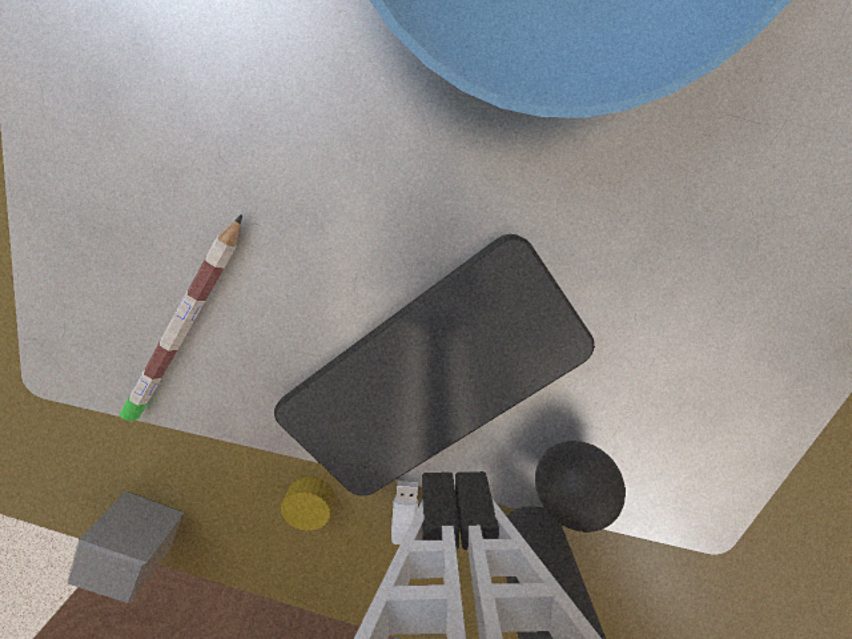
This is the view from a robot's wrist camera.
Input: Left of the end effector or right of it, where's the block at 124,547? Reply in plain English.
Output: Left for the block at 124,547.
Input: Operator here: in the gripper camera, should I jog up or down to aim at the ball at 579,486? Reply in plain English.
Output: Move down in the image.
Input: If I wanted my jaws lined up with the cap at 308,503, how far would I slide sideways, in millimeters? Reply in plain English.
Output: 74mm left or so.
Input: how far up or down should you move the gripper, in its own frame, to line up on the block at 124,547, in millimeters? Reply in plain English.
Output: Move 87mm down.
Input: Can you tell how far the USB stick at 404,509 is from the camera, in millimeters? Reply in plain English.
Output: 218mm.
Input: What planar nudge makes the fingers point straight at the pencil at 183,320, in millimeters? Reply in plain English.
Output: Adjust 123mm left and 34mm up.
Input: How far away along the pointing direction is the surface at 594,437 from the gripper fingertips, in millimeters? Reply in plain English.
Output: Still 77mm.
Input: For alignment with the USB stick at 404,509, what lateral step should the arm take, in millimeters? Reply in plain English.
Output: Roughly 21mm left for the USB stick at 404,509.
